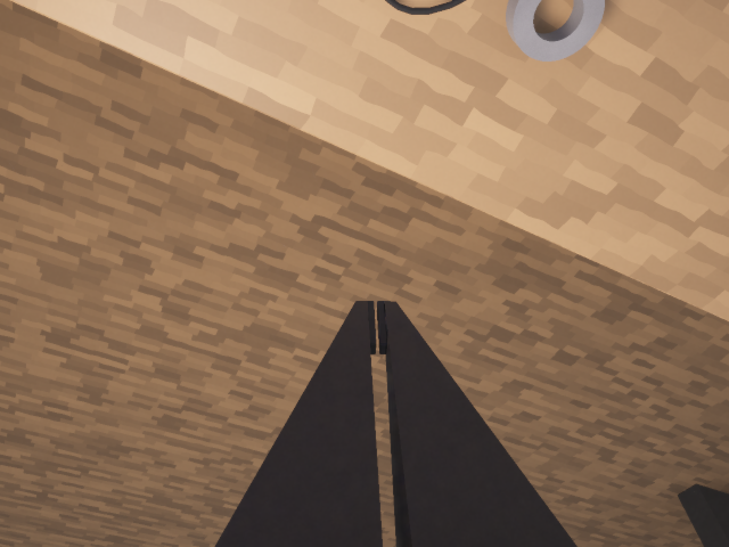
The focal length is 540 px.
Comparing how far pixel (195, 282) and pixel (113, 80) are from the camera, the nearer is pixel (113, 80).
Comparing how far pixel (609, 486) and pixel (567, 411) are from the camera, the nearer is pixel (567, 411).
Comparing how far pixel (709, 486) and pixel (43, 374) are from the camera, the nearer is pixel (43, 374).
Seen from the camera, pixel (605, 481) lies at a depth of 2.1 metres.
As the crow flies, pixel (43, 374) to pixel (709, 486) is 2.4 metres.
